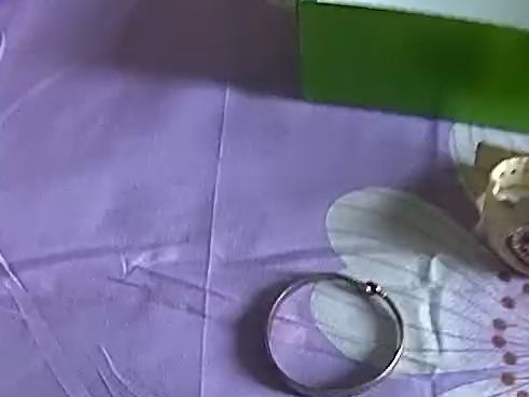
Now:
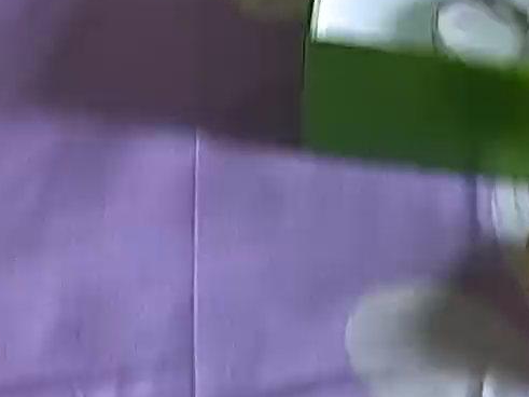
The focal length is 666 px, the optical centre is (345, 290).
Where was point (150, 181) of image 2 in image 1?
[190, 117]
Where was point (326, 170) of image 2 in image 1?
[322, 112]
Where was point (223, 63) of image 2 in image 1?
[250, 39]
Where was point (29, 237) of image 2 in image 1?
[96, 154]
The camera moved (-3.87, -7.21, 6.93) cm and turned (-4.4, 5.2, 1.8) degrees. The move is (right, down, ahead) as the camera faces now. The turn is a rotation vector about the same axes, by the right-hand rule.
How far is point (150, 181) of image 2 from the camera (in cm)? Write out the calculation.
In image 1: (190, 117)
Lens distortion: too large to triangulate
Depth ≈ 25.6 cm
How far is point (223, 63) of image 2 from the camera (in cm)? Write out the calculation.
In image 1: (250, 39)
Lens distortion: too large to triangulate
Depth ≈ 28.0 cm
